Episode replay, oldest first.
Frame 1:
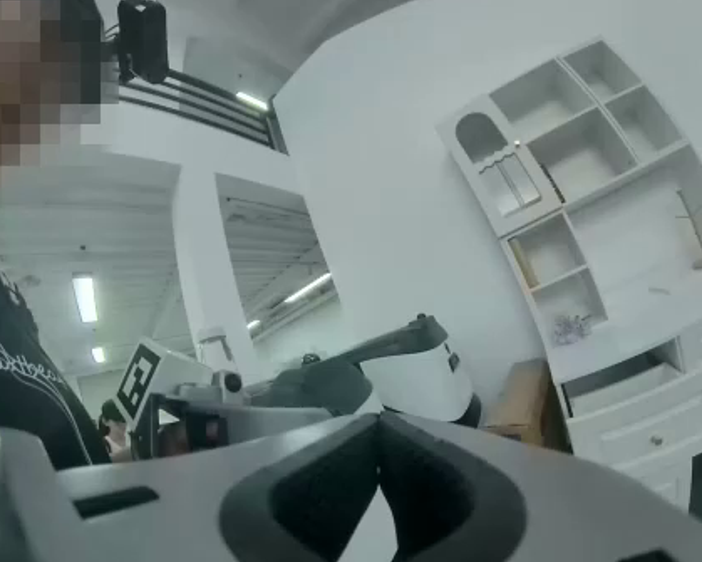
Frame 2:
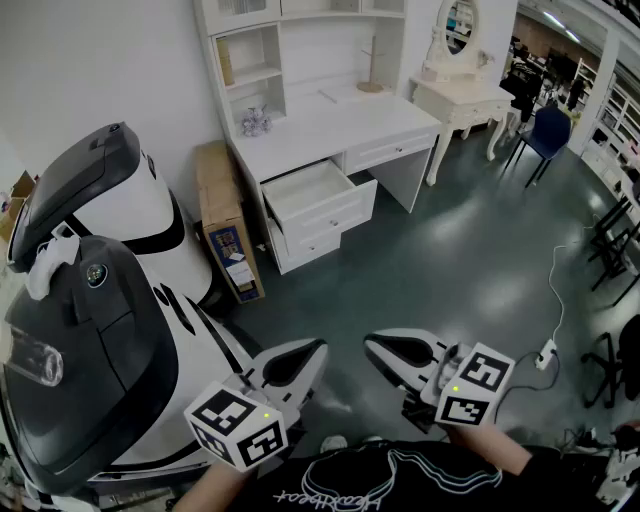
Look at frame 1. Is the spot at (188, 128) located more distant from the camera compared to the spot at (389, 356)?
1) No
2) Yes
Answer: 2)
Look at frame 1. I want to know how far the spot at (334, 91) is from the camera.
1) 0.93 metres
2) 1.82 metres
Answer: 2)
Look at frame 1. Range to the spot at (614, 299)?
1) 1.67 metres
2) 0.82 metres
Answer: 2)
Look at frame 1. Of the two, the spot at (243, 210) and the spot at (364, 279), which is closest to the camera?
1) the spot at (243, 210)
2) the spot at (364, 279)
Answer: 2)
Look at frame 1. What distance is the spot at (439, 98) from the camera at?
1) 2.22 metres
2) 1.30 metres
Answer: 2)
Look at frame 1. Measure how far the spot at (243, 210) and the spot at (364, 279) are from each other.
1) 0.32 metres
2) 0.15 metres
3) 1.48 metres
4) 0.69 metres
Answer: 3)
